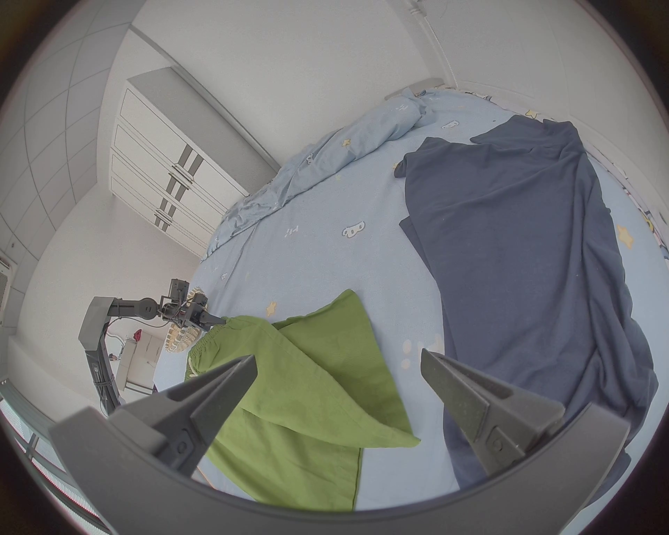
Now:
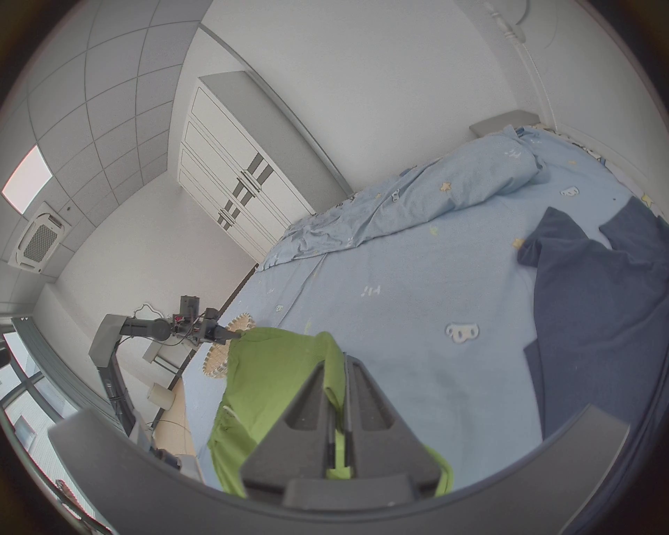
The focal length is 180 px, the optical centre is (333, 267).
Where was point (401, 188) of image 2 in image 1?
[314, 152]
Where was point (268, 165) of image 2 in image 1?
[197, 155]
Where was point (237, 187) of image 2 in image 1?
[170, 183]
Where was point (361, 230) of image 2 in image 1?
[284, 192]
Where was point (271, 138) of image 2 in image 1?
[199, 129]
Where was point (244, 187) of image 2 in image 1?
[176, 182]
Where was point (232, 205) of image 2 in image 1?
[167, 203]
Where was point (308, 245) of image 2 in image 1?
[243, 219]
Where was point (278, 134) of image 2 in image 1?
[205, 124]
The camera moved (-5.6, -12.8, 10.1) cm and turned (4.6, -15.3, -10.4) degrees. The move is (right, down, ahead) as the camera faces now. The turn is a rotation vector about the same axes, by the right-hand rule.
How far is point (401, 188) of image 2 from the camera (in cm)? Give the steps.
Match in image 1: (314, 152)
Lens distortion: too large to triangulate
Depth by eye ≈ 57.8 cm
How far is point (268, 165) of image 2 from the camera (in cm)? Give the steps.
Match in image 1: (197, 155)
Lens distortion: too large to triangulate
Depth by eye ≈ 119.9 cm
